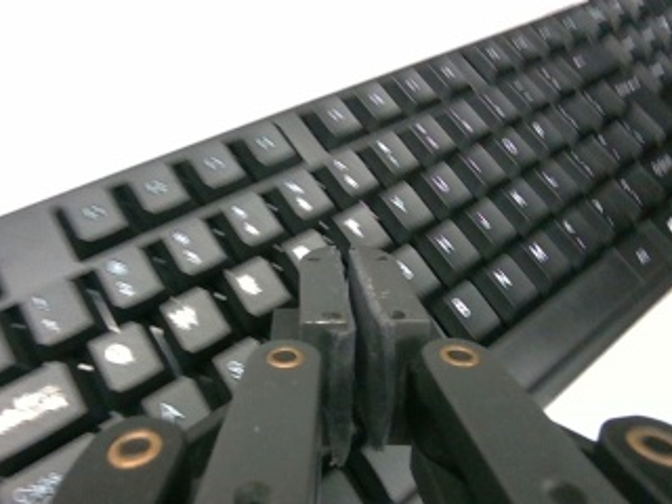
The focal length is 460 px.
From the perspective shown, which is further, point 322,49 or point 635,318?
point 322,49

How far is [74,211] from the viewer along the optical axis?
0.398 feet

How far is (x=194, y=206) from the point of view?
5.25 inches

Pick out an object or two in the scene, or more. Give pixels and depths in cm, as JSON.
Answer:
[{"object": "keys", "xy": [450, 198], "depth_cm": 15.7}]

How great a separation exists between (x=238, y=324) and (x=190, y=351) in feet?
0.05

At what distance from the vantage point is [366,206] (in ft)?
0.49

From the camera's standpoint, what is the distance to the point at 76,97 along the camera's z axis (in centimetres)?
16.6

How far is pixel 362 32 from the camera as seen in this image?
0.22 meters

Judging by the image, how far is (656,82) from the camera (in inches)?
8.66

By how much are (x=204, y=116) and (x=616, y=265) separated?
6.30 inches

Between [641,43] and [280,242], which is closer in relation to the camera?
[280,242]

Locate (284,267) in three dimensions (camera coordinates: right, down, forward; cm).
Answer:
(-1.5, 0.5, 13.1)

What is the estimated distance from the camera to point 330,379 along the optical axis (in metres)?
0.08

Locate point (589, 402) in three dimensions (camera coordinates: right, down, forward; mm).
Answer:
(85, 51, 159)

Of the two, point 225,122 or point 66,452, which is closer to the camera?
point 66,452

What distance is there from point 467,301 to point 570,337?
36mm

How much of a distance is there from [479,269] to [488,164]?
0.04 meters

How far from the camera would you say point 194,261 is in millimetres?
124
